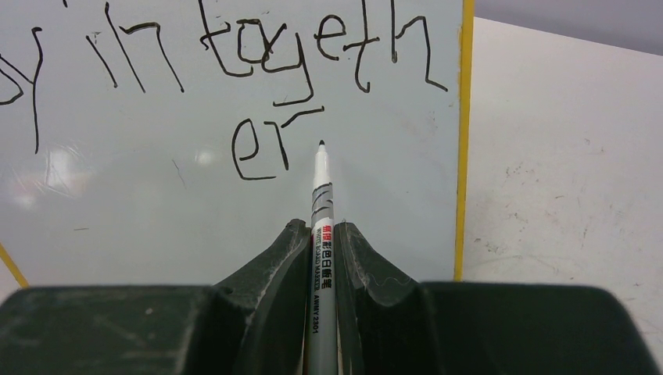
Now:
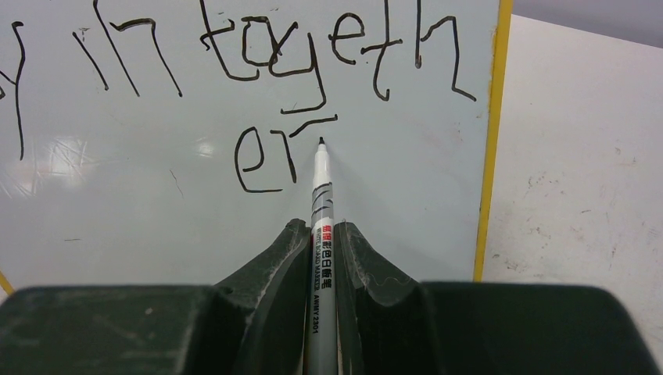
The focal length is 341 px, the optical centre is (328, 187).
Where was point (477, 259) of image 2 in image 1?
[457, 241]
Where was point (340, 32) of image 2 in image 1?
[324, 32]
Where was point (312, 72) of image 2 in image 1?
[300, 68]
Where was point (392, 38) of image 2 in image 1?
[370, 36]
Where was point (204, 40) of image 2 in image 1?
[203, 40]
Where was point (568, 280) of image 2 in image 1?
[544, 260]
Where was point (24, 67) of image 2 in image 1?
[41, 68]
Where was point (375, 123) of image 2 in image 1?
[358, 112]
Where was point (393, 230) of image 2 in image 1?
[378, 211]
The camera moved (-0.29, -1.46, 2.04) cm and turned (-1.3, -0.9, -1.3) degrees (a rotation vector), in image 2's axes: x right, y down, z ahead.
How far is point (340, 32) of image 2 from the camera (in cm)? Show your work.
Same point in image 1: (324, 32)
Lens distortion: small
Corrected for the turn = (324, 32) rotated by (1.3, 0.9, 1.3) degrees = (333, 23)
Shift in y = 23 − 32 = -9 px, too small to triangulate
Estimated depth ≈ 16.5 cm
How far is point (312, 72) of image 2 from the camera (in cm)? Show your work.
Same point in image 1: (300, 68)
Lens distortion: small
Corrected for the turn = (300, 68) rotated by (1.3, 0.9, 1.3) degrees = (308, 59)
Shift in y = 59 − 72 = -13 px
Pixels from centre = 59 − 187 = -128 px
Depth = (focal length × move down − pixels from centre × move ahead) ÷ shift = (341 × (-1.46) − (-128) × 2.04) ÷ (-13) = (-497.86 − (-261.12)) ÷ (-13) = -236.74 ÷ (-13) = 18.2 cm
